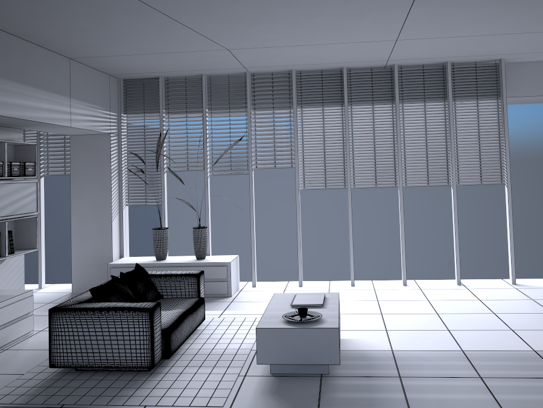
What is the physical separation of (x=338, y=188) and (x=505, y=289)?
2.54 m

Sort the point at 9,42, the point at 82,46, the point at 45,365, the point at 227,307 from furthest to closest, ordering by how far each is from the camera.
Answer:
the point at 227,307 > the point at 82,46 > the point at 9,42 > the point at 45,365

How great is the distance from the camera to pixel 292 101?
742 centimetres

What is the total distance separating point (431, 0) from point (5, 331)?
5.01 metres

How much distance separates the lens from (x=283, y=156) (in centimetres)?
764

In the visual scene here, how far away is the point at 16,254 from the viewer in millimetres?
5961

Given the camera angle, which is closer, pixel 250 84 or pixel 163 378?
pixel 163 378

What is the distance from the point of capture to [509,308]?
603 centimetres

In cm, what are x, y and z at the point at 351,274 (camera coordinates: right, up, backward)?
(111, -97, -747)

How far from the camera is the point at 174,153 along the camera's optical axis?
7823mm

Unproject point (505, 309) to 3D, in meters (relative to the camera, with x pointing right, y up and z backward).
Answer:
(2.61, -1.16, -6.01)

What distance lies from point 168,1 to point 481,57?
4500 mm

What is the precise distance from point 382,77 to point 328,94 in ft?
2.61

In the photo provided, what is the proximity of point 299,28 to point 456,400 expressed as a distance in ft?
11.8

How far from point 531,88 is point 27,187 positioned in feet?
22.0

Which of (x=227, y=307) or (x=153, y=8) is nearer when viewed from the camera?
(x=153, y=8)

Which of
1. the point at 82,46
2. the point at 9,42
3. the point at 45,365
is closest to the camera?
the point at 45,365

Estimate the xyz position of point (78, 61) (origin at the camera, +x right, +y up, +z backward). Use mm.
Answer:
(-2412, 1773, -6569)

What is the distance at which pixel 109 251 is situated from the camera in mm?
7620

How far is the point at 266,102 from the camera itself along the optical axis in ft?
25.6

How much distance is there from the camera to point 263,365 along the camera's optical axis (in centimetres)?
460

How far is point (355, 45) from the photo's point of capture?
6.07 m

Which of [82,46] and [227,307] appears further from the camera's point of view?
[227,307]
